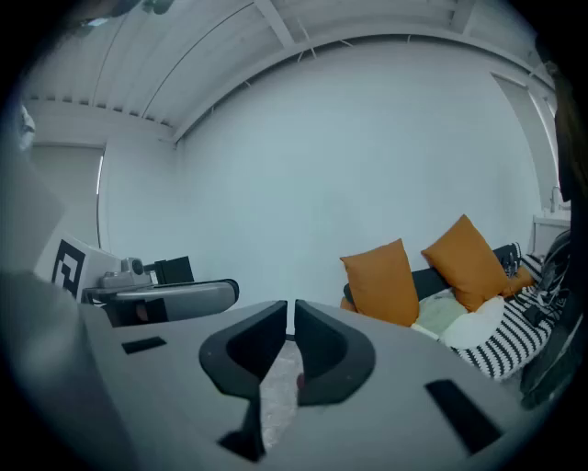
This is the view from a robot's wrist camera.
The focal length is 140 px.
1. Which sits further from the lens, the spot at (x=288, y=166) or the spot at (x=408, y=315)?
spot at (x=288, y=166)
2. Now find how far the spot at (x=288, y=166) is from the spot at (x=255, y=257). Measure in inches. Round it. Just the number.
32
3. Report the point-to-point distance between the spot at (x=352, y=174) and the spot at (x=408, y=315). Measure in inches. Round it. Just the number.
37
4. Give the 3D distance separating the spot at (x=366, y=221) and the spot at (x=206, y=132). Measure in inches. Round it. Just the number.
81
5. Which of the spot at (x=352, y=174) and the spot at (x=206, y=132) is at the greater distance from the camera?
spot at (x=206, y=132)
